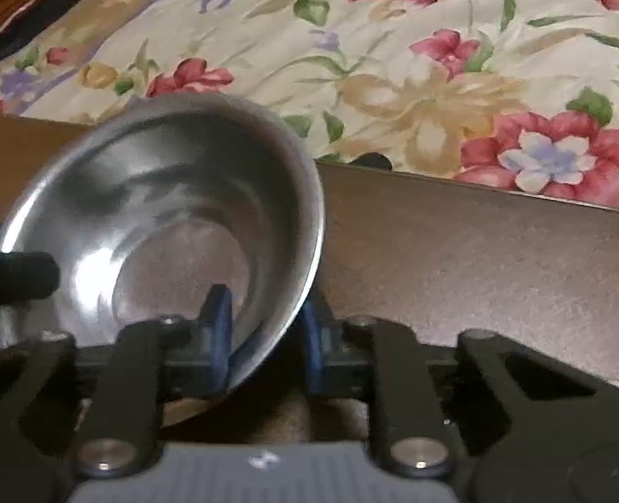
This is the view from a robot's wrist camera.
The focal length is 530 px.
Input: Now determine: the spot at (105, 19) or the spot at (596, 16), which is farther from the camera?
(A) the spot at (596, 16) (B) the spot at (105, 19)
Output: (B)
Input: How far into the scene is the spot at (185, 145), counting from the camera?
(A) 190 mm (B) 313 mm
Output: (A)
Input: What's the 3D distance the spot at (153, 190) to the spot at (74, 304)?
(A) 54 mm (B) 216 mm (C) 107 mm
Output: (A)
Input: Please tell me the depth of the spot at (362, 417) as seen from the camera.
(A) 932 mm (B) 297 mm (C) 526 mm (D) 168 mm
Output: (D)
